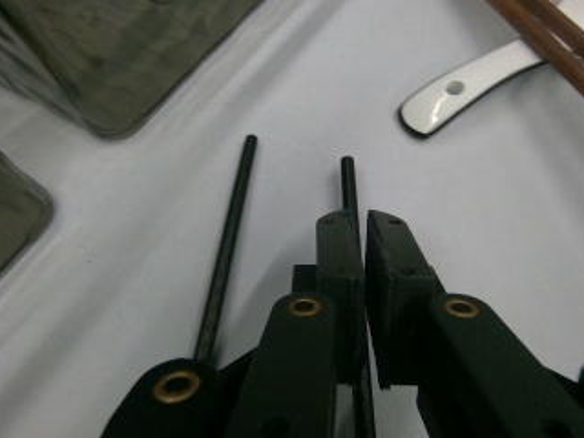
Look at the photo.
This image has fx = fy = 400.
[INFO] the thin black chopstick seen at [351, 183] observed depth (mm): 130
[INFO] line length the white ceramic spoon seen at [473, 86] to the white table seen at [528, 274] (mm): 66
[INFO] point-to-point distance the thin black chopstick seen at [351, 183]–the spot at pixel [451, 165] (mm): 37
[INFO] the white ceramic spoon seen at [473, 86] distance from lens (mm): 133
[INFO] est. distance the spot at pixel [281, 146] to the spot at pixel [44, 287] (mm): 84
[INFO] the white table seen at [528, 274] camera distance (mm): 115
[INFO] the spot at pixel [30, 280] to the spot at pixel [115, 83] straight line (mm): 64
[INFO] distance the spot at pixel [79, 150] to the spot at pixel [499, 247] (mm): 144
